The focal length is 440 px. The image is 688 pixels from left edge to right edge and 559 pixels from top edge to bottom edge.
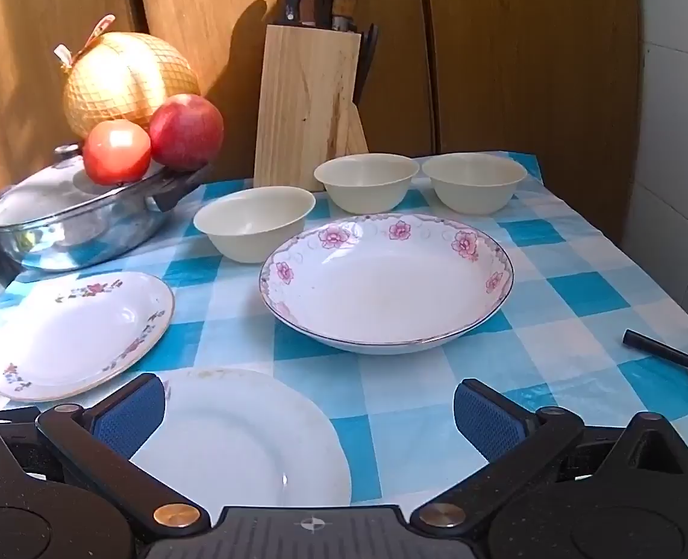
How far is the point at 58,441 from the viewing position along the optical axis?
0.223 ft

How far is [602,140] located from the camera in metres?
0.618

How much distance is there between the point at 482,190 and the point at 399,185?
8.4 centimetres

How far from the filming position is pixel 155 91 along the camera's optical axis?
16.71 inches

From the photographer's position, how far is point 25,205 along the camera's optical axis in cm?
37.3

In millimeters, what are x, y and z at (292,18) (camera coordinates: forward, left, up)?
(465, 56, 308)

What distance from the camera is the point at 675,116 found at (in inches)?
20.16

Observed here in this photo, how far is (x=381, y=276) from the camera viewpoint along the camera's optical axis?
35.6 centimetres

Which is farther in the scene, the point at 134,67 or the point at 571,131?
the point at 571,131

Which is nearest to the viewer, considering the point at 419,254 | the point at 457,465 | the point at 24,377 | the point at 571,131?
the point at 457,465

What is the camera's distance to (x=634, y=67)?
55.2cm

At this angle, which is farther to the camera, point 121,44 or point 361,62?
point 361,62

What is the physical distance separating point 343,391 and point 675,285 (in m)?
0.629

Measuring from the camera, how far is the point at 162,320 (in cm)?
31.2

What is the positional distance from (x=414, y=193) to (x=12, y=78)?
2.019ft

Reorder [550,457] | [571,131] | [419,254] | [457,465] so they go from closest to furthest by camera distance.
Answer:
[550,457] < [457,465] < [419,254] < [571,131]

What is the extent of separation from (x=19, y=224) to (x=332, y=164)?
1.147 feet

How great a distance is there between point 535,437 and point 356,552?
1.78 inches

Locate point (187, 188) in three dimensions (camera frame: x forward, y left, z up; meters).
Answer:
(0.424, 0.155, 0.091)

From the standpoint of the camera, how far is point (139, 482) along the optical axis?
2.42 inches

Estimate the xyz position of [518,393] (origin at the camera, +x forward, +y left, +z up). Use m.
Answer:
(0.245, -0.103, -0.067)

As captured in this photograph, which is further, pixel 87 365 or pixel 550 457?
pixel 87 365

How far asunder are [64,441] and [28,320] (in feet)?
1.137
